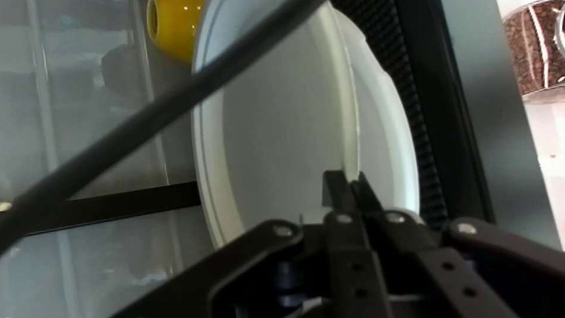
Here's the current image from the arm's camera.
What is the true 3D distance from the spot at pixel <148, 305> to the white plate at <283, 127>? Tell me briefly.
It's about 14.5 cm.
Depth to the white plate at <283, 127>, please. Tell me briefly.
It's about 22.5 cm away.
How far into the scene is the spot at pixel <520, 69>, counting from the camera? Tell me briefly.
68.1 cm or so.
